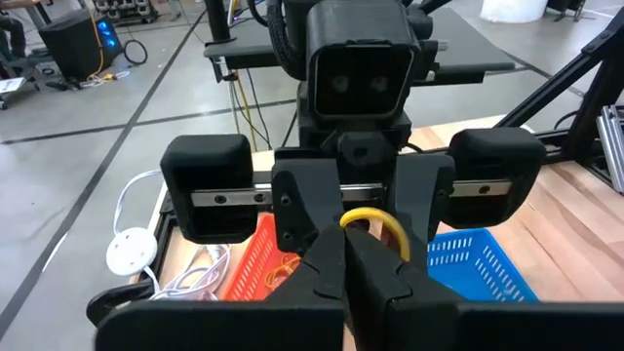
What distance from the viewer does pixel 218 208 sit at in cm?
17.3

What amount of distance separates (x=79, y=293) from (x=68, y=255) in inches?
12.00

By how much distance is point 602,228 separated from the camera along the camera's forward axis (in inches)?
17.62

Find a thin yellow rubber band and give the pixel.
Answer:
(375, 214)

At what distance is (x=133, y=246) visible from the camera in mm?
449

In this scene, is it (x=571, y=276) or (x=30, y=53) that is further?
(x=30, y=53)

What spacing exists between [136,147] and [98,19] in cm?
242.1

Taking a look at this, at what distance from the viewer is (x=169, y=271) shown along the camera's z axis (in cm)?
46.0

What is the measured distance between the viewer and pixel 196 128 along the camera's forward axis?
2.615m

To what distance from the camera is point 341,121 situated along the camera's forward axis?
16.8 cm

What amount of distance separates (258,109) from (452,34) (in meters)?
1.888

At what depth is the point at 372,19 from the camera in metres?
0.141

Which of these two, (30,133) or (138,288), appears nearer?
(138,288)

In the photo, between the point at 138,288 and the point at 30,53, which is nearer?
the point at 138,288

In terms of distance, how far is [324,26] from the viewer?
139mm

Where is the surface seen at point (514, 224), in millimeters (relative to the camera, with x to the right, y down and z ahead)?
(298, 69, 467)

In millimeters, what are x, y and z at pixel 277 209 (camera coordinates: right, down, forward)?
(-18, 15, 151)

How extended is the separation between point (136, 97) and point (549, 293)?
366.7 centimetres
